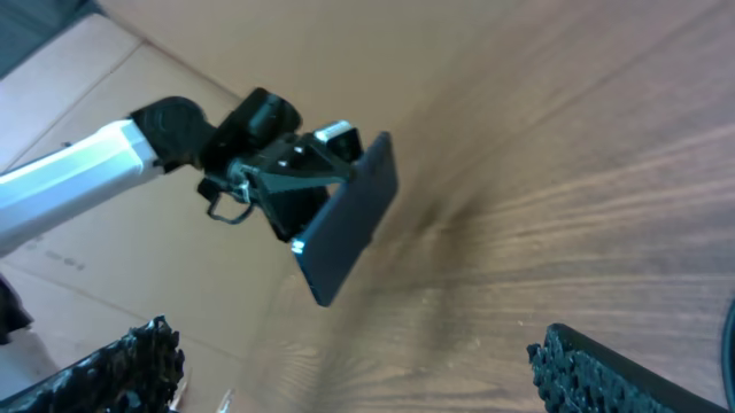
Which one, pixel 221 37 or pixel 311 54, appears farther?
pixel 221 37

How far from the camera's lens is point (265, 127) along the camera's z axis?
405 millimetres

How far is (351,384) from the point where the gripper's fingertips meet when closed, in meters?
0.364

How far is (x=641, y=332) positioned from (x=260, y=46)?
869 millimetres

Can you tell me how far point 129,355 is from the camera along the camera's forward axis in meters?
0.074

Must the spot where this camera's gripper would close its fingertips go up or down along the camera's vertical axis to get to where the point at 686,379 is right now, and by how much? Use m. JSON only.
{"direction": "down", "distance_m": 0.048}

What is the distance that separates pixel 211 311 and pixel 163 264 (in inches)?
6.56

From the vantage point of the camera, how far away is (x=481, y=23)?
60.8cm

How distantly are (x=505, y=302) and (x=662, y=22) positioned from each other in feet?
0.856

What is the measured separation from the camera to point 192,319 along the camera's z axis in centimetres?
92.0

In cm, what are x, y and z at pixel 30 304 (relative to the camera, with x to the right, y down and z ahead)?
(-71.2, 21.4, 78.8)

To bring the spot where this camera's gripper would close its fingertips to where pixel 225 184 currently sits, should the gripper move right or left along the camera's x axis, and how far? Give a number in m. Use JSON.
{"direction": "left", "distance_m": 0.145}

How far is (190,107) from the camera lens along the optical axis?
378mm

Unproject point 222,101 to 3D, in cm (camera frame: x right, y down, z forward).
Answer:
(-39.5, -28.7, 103.5)

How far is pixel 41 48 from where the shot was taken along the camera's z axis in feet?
2.878

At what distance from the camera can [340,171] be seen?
304mm

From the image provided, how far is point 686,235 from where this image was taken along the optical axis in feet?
0.672

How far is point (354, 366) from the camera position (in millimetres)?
436

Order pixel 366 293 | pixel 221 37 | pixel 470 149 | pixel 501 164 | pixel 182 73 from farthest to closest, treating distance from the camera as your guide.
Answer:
pixel 182 73
pixel 221 37
pixel 366 293
pixel 470 149
pixel 501 164

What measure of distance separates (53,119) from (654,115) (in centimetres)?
110.6

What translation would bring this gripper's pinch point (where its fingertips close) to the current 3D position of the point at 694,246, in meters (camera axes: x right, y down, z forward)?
(0.178, -0.012, 0.104)

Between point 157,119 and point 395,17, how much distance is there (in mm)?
465

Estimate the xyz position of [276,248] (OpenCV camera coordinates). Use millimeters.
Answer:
(-245, 123, 1041)

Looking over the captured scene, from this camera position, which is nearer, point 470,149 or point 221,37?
point 470,149

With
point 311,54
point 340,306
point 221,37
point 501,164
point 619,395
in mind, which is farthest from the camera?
point 221,37

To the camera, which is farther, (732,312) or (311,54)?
(311,54)

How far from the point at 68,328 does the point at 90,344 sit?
0.057 meters
